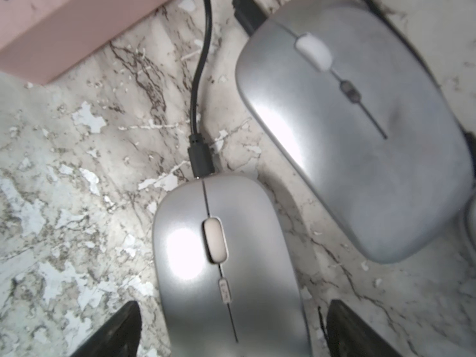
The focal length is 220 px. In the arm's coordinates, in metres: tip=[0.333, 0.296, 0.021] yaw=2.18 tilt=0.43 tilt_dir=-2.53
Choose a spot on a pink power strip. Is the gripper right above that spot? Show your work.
Pink power strip: pixel (51, 30)
Where the gripper would land: (229, 299)
Offset right in the picture ≈ -0.069 m
Offset up in the picture ≈ 0.108 m
Picture right, in the arm's axes = (cos(yaw), sin(yaw)) = (cos(2.18), sin(2.18)) = (-0.572, 0.820)
Picture up, in the arm's axes = (-sin(yaw), cos(yaw)) = (-0.820, -0.572)
Move = offset right · picture right + offset up · picture up = -0.069 · (-0.572, 0.820) + 0.108 · (-0.820, -0.572) = (-0.049, -0.118) m
Goal = tip + move = (0.333, 0.296) + (-0.049, -0.118) = (0.284, 0.178) m
Length of the move = √((-0.049)² + (-0.118)²) = 0.128 m
Lined up (within 0.02 m)? 0.128 ≥ 0.02, so no
